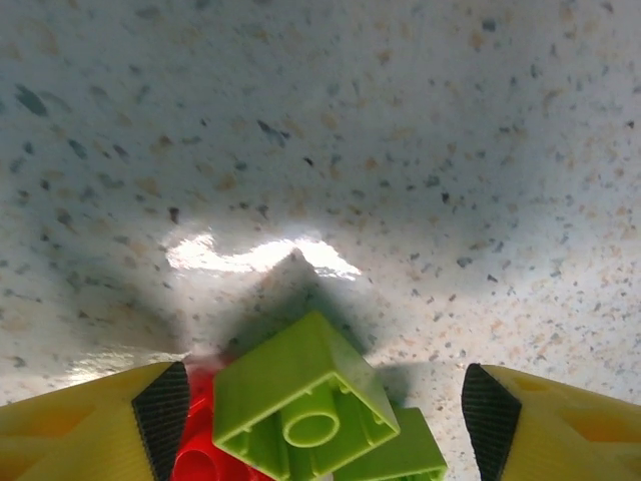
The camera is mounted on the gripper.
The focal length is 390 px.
farther from camera: pixel column 432, row 402 or the red brick at column 200, row 453?
Pixel column 432, row 402
Could you check if the upturned green brick at column 300, row 401 is closer to the camera than 0.044 m?
No
Give the depth of pixel column 514, row 428 relative to the camera.
About 0.070 m
Are the camera and pixel column 441, row 120 separated by more than 0.12 m?
No
How far away does pixel column 16, row 169 sit from the point where this was shot?
About 0.069 m
Along the viewing direction, how far away is pixel column 241, row 140?
About 0.074 m
Checking: how far is pixel column 329, row 382 from my camera right now?
About 0.090 m
In the actual world, the upturned green brick at column 300, row 401 is how far from the red brick at column 200, row 453?
About 0.034 m
